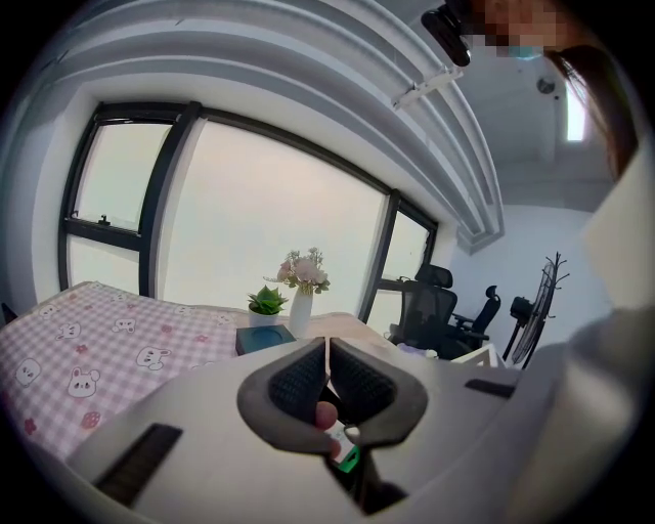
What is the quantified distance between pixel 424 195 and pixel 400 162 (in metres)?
0.46

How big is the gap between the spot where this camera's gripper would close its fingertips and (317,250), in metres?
0.43

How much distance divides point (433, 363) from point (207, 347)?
0.52m

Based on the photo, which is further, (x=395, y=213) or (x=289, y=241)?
(x=395, y=213)

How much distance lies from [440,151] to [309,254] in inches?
49.81

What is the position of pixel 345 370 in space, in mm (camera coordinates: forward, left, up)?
(86, -12, -70)

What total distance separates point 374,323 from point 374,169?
1.44 m

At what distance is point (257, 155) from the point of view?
0.85 metres

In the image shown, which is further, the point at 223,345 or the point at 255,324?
the point at 255,324

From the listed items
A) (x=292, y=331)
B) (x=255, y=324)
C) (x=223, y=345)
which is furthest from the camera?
(x=292, y=331)

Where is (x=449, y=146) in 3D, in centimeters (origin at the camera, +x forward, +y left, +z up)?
(75.3, -85.5, 78.8)

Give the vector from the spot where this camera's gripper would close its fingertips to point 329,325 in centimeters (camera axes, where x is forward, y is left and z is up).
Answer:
(58.1, -0.5, -25.4)

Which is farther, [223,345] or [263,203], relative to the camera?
[263,203]

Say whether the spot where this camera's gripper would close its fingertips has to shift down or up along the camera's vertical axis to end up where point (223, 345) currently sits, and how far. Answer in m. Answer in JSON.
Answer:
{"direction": "down", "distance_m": 0.199}

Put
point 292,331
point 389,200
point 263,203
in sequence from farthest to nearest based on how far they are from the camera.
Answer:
1. point 389,200
2. point 263,203
3. point 292,331

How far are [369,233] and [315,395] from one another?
4.461ft

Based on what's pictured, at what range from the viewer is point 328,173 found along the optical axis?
1.08m

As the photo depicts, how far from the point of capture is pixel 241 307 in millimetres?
963

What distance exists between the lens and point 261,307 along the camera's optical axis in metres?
0.47

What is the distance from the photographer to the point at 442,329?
1070mm

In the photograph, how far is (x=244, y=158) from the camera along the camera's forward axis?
815 millimetres

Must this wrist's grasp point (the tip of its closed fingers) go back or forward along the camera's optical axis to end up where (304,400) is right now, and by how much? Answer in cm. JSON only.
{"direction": "back", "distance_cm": 3.6}

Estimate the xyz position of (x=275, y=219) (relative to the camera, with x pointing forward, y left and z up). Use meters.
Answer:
(0.978, 0.333, 0.271)

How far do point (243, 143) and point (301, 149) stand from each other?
39.7 cm

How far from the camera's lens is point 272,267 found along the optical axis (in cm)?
102.1

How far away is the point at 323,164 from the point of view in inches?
41.44

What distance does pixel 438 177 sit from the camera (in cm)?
115.8
